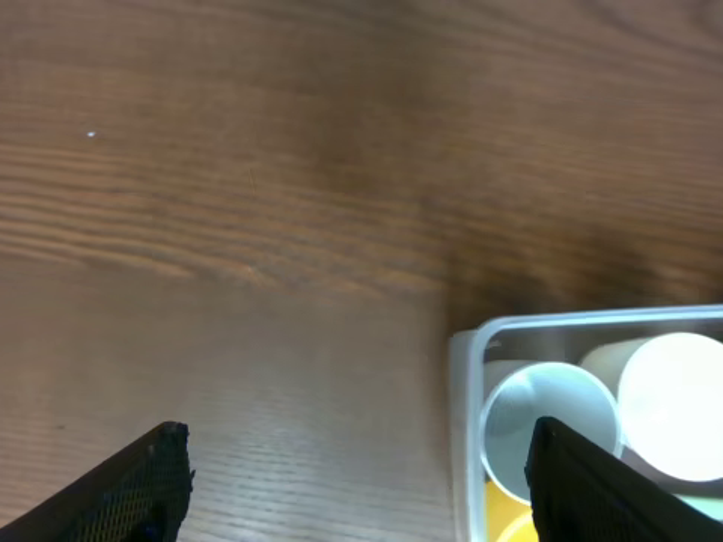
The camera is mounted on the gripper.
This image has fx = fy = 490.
Checking: how far is the surface at column 448, row 53 from the surface at column 288, row 363 (centimeters)? Digits only.
25.7
Where along the depth axis is the surface at column 671, row 151, counting from the camera (centimeters)? Digits only.
37.7
Could you check which is nearer to the camera, the surface at column 677, row 467 or the surface at column 448, row 53?
surface at column 677, row 467
distance camera the surface at column 288, row 363
(in centimeters) Digits only.
34.0
What distance is the surface at column 342, row 228 from the camera at (centimeters)? Digits only.
35.1
What is the distance between the surface at column 342, row 228 and the surface at column 164, row 139, measured point to point (centimeters)? Digits only.
14.2
Find the distance between the surface at column 628, row 128 and the camera. (in centimeters) Digits only.
37.5
